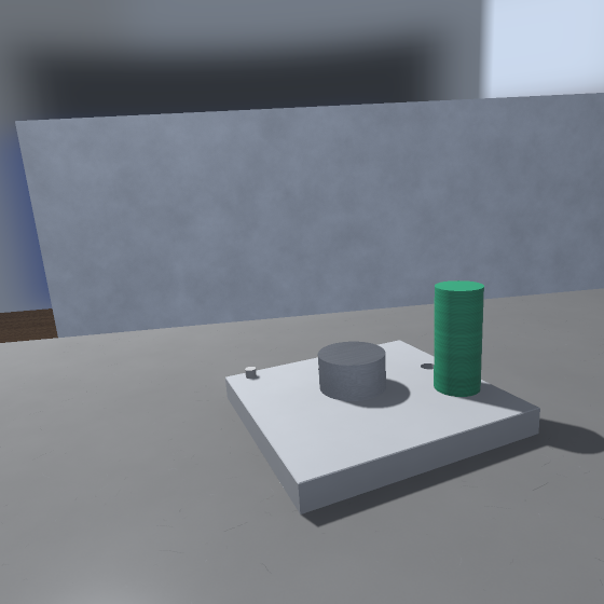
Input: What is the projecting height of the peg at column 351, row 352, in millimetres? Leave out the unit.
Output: 25
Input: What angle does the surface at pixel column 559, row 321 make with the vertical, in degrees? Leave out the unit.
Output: 90
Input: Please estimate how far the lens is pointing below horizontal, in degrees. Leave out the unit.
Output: 14
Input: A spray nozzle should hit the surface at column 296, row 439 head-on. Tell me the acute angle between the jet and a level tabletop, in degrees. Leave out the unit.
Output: 90
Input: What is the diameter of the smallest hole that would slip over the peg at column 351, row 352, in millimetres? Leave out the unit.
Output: 46
